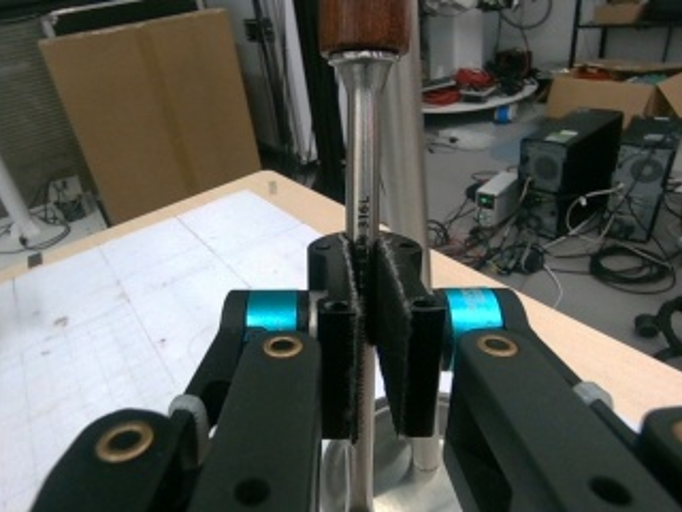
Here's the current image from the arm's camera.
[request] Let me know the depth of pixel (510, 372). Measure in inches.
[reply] 2.5 in.
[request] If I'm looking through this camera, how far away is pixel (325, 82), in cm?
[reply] 150.7 cm.
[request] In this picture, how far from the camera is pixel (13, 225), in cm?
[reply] 218.8 cm.
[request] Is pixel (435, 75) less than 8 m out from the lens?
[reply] Yes.
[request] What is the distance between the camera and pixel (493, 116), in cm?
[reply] 289.6 cm.
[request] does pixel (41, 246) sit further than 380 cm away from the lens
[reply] No.
